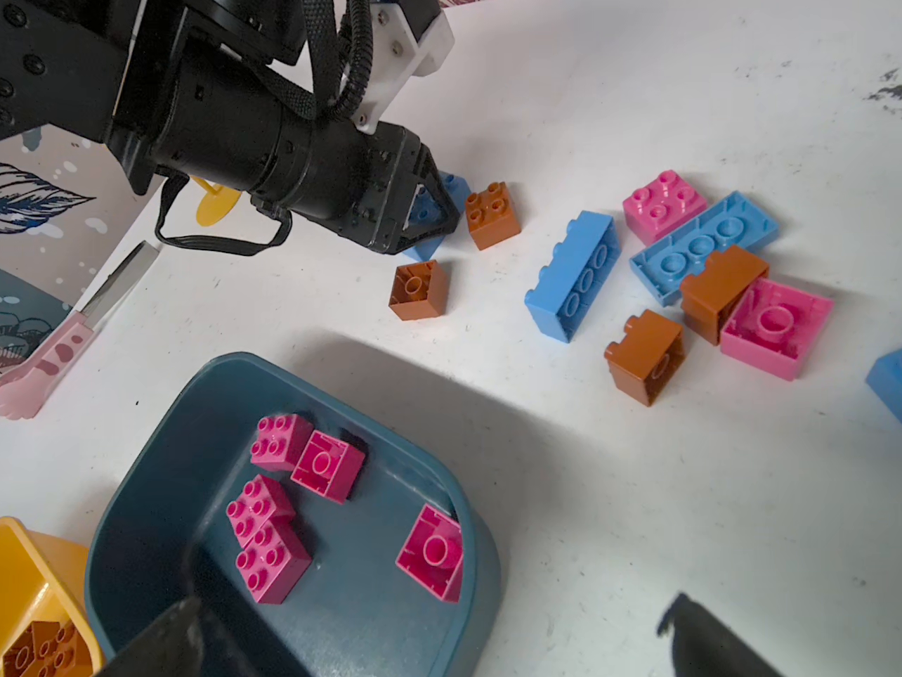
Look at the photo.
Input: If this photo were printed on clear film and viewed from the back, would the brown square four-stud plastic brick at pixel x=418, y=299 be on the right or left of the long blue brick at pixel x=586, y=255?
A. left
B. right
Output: B.
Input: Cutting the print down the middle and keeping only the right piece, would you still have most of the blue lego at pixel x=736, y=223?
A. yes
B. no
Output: A.
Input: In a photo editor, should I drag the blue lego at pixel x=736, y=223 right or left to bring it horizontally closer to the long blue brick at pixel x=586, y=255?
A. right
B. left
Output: B.
